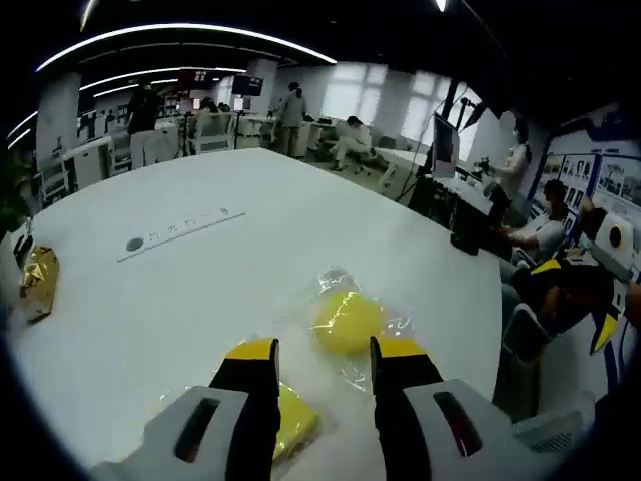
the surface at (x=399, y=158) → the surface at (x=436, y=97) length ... 313.2 cm
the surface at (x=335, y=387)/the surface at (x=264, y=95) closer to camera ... the surface at (x=335, y=387)
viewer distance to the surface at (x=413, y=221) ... 58.0 cm
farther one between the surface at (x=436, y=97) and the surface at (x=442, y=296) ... the surface at (x=436, y=97)
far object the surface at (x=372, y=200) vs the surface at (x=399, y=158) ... the surface at (x=399, y=158)
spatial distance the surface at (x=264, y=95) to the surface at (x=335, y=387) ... 698.4 cm
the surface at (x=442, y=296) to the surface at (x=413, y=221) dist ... 29.4 cm
